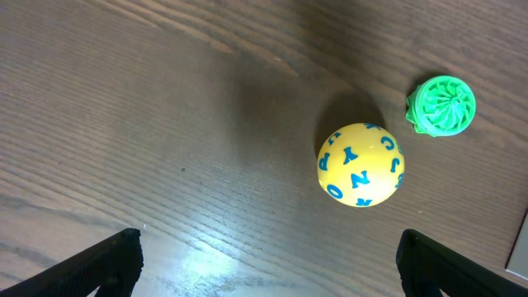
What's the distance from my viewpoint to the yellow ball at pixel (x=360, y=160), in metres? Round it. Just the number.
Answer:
0.19
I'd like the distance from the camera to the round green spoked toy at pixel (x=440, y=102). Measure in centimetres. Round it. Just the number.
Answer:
23
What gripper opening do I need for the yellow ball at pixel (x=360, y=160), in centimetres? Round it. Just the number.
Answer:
6
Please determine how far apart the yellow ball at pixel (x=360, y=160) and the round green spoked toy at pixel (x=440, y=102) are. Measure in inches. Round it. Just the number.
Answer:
4
